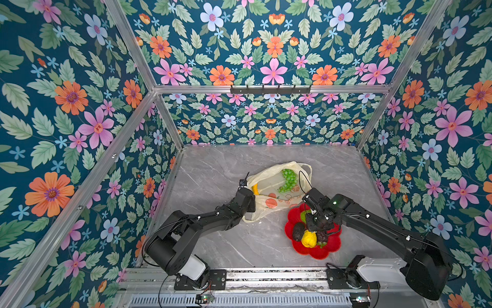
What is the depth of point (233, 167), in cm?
112.7
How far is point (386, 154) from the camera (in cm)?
101.6
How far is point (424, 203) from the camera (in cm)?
79.0
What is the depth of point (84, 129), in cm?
60.0
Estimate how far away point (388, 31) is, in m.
0.768
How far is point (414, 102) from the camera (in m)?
0.832
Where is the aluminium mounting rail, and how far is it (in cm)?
(254, 282), 75.7 cm
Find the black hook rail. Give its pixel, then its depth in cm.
(262, 91), 93.7 cm
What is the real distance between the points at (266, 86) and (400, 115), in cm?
67.3
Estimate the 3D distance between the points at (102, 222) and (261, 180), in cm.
65.0
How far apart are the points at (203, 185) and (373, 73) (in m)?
1.038
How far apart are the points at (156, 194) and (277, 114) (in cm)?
80.4
